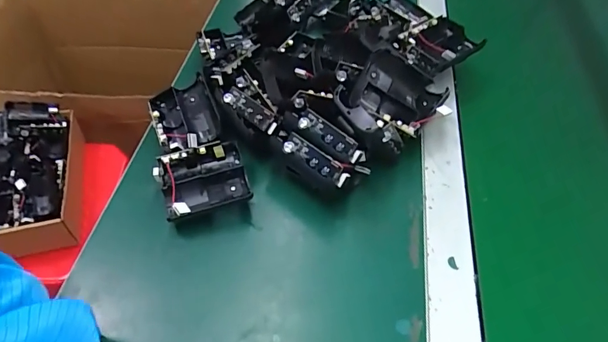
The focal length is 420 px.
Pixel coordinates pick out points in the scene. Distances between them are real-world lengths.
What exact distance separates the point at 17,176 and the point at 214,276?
0.446 metres

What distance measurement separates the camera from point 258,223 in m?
0.390

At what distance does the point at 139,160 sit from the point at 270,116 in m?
0.137

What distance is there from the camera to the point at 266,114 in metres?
0.403

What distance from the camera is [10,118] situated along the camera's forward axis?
685mm

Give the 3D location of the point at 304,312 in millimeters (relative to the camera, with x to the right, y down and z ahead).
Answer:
(0, 115, 345)

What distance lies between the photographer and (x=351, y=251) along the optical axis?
0.375 m

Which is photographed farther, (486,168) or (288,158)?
(486,168)

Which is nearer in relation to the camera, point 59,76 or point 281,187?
point 281,187

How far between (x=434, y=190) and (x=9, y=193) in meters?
0.612

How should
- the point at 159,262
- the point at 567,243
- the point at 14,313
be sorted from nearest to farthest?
the point at 14,313 → the point at 159,262 → the point at 567,243

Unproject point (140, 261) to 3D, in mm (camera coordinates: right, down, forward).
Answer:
(-142, 78, 366)

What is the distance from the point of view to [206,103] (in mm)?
445

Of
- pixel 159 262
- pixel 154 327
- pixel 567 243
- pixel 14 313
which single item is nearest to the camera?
pixel 14 313

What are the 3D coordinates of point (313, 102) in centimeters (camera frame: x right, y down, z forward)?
(0.9, -6.8, 42.1)

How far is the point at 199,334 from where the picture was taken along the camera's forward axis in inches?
12.97

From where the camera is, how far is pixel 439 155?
453 millimetres

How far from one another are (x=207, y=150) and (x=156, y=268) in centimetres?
11.6

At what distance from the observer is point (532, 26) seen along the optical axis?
1092 mm

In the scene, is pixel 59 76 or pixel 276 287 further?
pixel 59 76

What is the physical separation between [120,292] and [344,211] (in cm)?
20.4

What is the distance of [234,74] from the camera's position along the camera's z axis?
0.432 meters

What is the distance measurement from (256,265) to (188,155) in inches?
4.79
